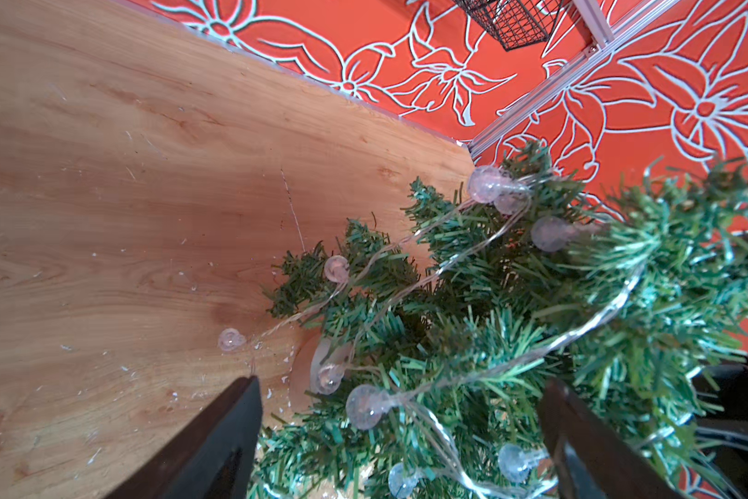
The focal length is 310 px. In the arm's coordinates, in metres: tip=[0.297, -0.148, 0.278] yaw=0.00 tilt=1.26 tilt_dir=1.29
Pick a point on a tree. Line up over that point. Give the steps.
Tree: pixel (513, 294)
Spot straight below the gripper: (194, 453)
Offset right in the picture ≈ 0.077 m
Offset up in the picture ≈ 0.054 m
Picture right, in the arm's axes = (cos(yaw), sin(yaw)) = (cos(0.00), sin(0.00)) = (1.000, 0.000)
Picture up, in the arm's axes = (-sin(yaw), cos(yaw)) = (0.000, 1.000)
Move = offset right × picture right + offset up × picture up = 0.077 × (1.000, 0.000) + 0.054 × (0.000, 1.000) = (0.077, 0.054) m
Target = tip + move = (0.297, -0.148) + (0.077, 0.054) = (0.374, -0.094) m
Length of the move = √(0.077² + 0.054²) = 0.094 m
Lined up already (within 0.02 m)? 0.094 ≥ 0.02, so no
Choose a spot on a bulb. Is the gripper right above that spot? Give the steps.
Bulb: pixel (230, 338)
Spot straight below the gripper: (194, 453)
Offset right in the picture ≈ -0.002 m
Offset up in the picture ≈ 0.083 m
Picture right, in the arm's axes = (cos(yaw), sin(yaw)) = (cos(0.00), sin(0.00)) = (1.000, 0.000)
Picture up, in the arm's axes = (-sin(yaw), cos(yaw)) = (0.000, 1.000)
Move = offset right × picture right + offset up × picture up = -0.002 × (1.000, 0.000) + 0.083 × (0.000, 1.000) = (-0.002, 0.083) m
Target = tip + move = (0.297, -0.148) + (-0.002, 0.083) = (0.295, -0.065) m
Length of the move = √((-0.002)² + 0.083²) = 0.083 m
Lined up (within 0.02 m)? 0.083 ≥ 0.02, so no
